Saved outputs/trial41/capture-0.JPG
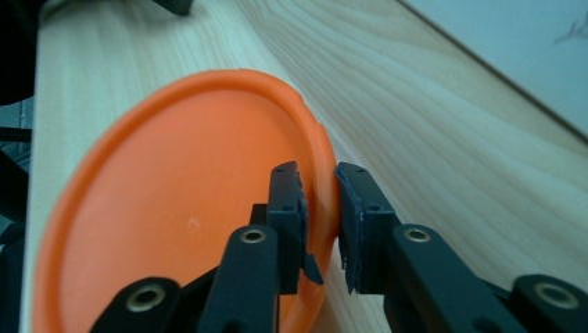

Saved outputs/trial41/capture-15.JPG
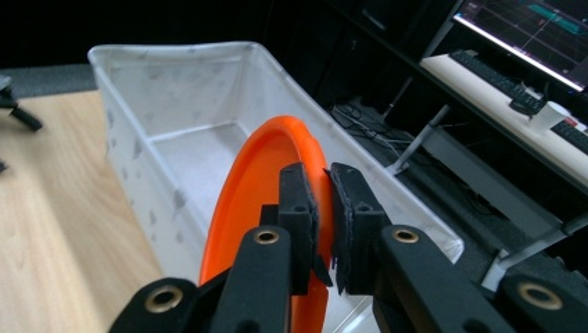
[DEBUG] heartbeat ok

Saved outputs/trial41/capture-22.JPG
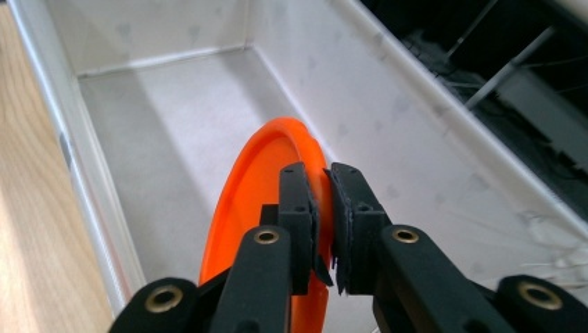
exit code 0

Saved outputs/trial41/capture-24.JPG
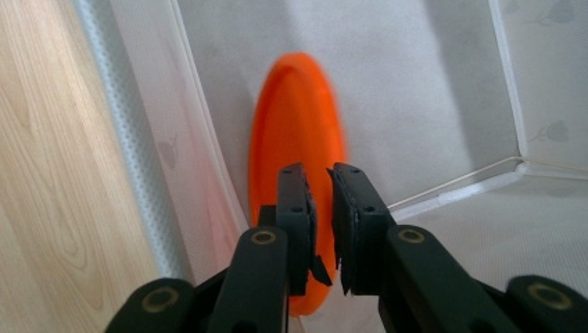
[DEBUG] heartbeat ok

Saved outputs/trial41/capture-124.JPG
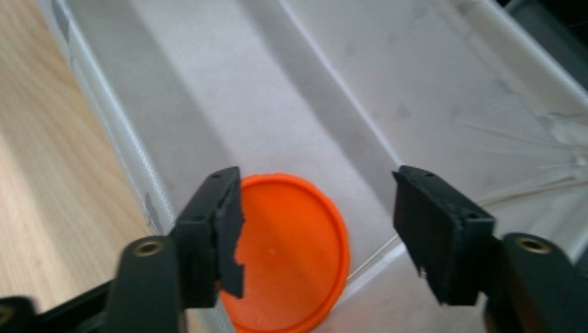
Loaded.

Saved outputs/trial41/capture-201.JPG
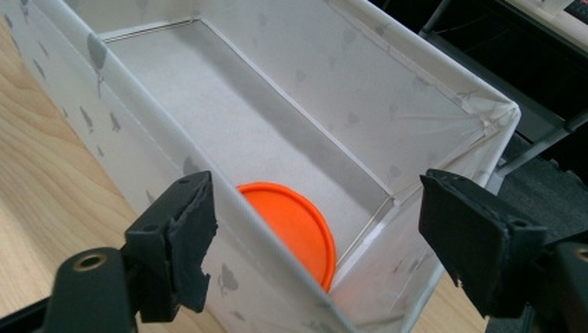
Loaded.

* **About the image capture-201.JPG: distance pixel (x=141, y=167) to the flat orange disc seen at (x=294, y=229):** 188 mm.
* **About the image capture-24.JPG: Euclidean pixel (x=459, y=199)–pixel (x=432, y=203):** 26 mm.
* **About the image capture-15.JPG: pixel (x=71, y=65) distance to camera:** 1472 mm.
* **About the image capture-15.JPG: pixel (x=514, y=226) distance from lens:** 1909 mm.
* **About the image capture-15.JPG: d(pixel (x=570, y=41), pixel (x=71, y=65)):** 2298 mm.
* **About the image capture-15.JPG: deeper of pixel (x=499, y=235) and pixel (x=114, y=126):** Pixel (x=499, y=235).
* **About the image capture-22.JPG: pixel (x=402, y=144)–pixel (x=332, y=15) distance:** 165 mm.
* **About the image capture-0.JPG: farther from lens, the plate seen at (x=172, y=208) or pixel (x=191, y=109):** Pixel (x=191, y=109).
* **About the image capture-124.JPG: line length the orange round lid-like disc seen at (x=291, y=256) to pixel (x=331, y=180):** 98 mm.
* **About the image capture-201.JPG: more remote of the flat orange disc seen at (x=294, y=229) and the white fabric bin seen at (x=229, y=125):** The white fabric bin.
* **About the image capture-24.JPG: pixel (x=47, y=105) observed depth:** 234 mm.
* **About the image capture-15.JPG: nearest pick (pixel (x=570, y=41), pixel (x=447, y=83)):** Pixel (x=447, y=83).
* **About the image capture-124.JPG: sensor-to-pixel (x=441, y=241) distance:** 75 mm.
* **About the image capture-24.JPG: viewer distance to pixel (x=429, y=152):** 273 mm.
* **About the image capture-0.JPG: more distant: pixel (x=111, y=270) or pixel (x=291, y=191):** Pixel (x=111, y=270).
